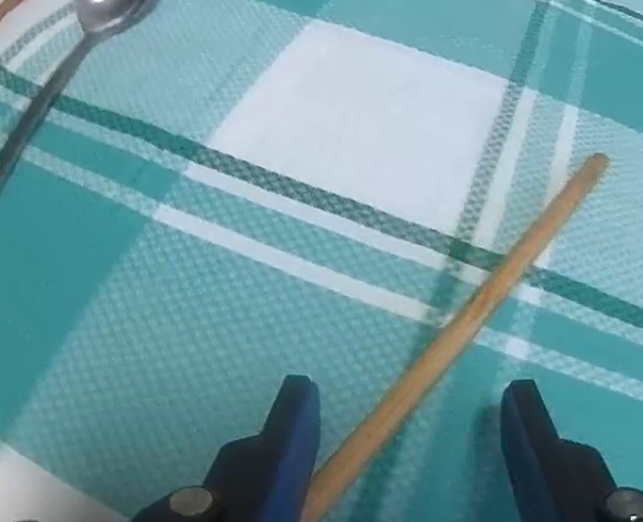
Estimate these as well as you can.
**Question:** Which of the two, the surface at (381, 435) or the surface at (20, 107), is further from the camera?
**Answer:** the surface at (20, 107)

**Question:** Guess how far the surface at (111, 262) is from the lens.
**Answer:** 14.3 centimeters

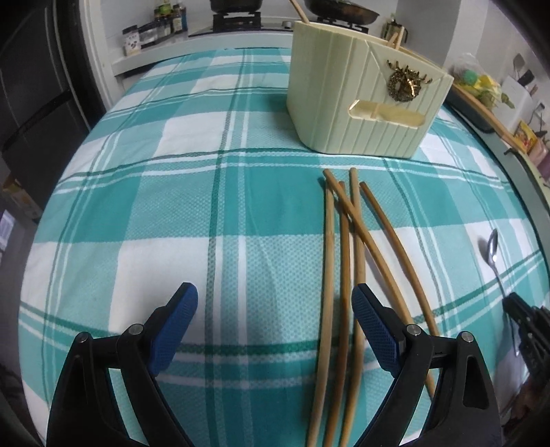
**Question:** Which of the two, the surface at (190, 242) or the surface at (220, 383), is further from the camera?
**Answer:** the surface at (190, 242)

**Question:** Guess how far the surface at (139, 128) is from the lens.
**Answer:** 22.4 centimeters

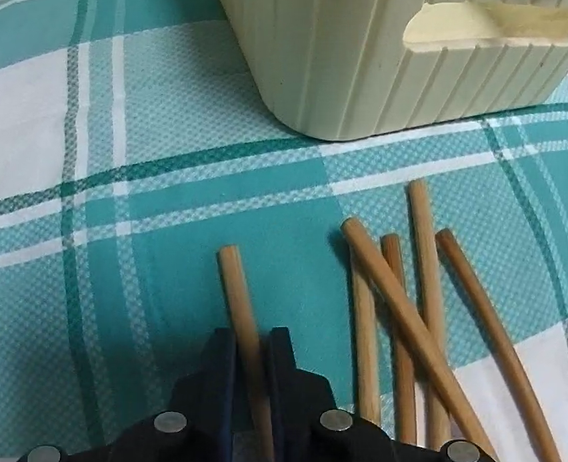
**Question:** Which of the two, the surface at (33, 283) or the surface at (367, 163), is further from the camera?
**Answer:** the surface at (367, 163)

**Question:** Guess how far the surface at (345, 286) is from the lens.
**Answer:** 13.3 centimeters

